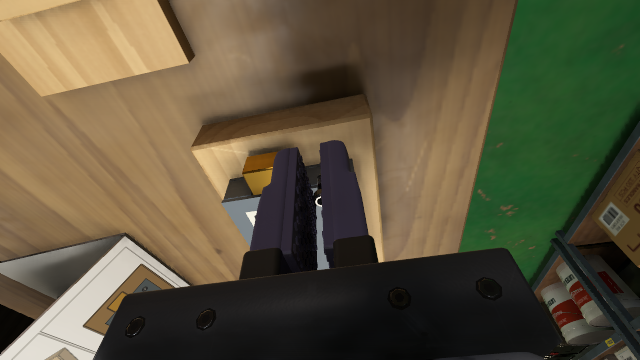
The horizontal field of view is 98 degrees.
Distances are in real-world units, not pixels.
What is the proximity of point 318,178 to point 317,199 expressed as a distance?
0.049 feet

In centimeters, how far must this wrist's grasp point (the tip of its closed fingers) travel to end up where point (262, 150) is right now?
6.7

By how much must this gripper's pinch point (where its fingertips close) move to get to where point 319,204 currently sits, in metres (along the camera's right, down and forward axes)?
(0.001, 0.014, 0.006)

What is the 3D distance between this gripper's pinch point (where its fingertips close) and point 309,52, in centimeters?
8.7

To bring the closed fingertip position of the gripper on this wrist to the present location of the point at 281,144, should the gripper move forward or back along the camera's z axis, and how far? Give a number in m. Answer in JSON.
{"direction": "forward", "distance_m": 0.050}

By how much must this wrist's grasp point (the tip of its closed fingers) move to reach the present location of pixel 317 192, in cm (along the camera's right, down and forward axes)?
(0.0, 0.8, 0.4)

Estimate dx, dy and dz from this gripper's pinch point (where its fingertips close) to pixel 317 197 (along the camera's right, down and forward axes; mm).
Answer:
(0, 10, 3)

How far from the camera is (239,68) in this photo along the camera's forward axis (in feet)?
0.584

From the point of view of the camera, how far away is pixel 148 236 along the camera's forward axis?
29.4 centimetres

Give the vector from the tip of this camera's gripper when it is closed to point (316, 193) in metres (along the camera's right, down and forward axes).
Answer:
(-0.001, 0.008, 0.004)

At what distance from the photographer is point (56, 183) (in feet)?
0.790

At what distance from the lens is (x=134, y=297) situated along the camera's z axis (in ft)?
0.236

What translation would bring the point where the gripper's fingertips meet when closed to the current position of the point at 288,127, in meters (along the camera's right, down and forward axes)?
(-0.019, -0.031, 0.045)

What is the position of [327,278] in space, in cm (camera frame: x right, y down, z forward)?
(0.2, 2.3, 6.5)

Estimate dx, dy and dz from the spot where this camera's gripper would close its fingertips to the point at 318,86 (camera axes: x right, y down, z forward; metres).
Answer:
(0.000, -0.060, 0.056)

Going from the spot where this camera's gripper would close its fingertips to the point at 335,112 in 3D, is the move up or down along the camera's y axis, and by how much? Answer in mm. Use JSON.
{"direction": "up", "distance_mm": 41}

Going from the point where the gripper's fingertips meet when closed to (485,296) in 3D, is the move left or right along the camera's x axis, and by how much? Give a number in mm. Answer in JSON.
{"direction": "right", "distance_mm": 34}

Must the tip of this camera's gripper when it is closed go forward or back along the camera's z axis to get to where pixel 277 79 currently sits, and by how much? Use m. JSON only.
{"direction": "forward", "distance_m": 0.052}
